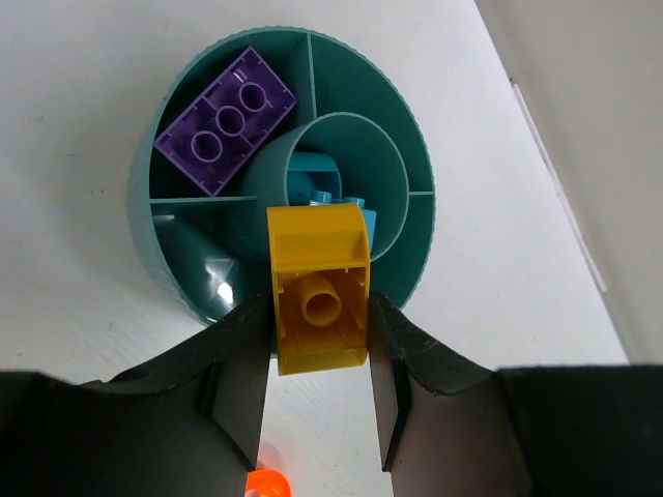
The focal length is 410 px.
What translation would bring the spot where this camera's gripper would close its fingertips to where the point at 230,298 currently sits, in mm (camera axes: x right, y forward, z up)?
(-58, 98, -11)

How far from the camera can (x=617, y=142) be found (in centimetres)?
43.2

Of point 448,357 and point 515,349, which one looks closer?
point 448,357

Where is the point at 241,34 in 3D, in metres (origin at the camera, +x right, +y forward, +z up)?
(-0.038, 0.163, 0.089)

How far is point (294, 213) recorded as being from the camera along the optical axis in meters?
0.136

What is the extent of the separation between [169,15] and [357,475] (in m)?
0.346

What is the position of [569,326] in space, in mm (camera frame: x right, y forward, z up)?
(292, 499, -90)

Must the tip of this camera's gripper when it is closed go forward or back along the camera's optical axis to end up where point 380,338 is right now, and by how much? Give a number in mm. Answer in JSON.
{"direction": "back", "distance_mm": 48}

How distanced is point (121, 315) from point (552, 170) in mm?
476

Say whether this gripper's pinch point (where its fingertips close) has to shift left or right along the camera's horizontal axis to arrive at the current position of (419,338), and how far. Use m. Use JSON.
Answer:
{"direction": "right", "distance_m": 0.026}

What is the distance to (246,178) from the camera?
176 millimetres

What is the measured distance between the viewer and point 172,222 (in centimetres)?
22.8

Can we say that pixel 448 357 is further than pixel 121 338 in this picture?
No

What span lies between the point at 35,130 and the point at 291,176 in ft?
0.442

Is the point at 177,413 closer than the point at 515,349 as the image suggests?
Yes

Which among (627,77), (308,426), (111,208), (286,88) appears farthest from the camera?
(627,77)

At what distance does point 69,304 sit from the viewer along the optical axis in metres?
0.211

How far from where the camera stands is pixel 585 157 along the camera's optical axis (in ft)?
1.537

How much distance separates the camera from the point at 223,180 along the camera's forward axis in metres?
0.171

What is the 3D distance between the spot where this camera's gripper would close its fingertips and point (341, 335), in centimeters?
1.6

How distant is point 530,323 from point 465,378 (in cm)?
43.2

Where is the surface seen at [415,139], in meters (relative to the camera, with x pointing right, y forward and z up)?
(0.044, 0.218, 0.062)

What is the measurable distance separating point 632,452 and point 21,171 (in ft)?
0.825

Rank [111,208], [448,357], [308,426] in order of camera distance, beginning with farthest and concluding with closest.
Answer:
[308,426] → [111,208] → [448,357]

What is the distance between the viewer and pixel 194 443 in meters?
0.067

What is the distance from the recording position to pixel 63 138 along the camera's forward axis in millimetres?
208

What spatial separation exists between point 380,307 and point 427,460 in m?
0.060
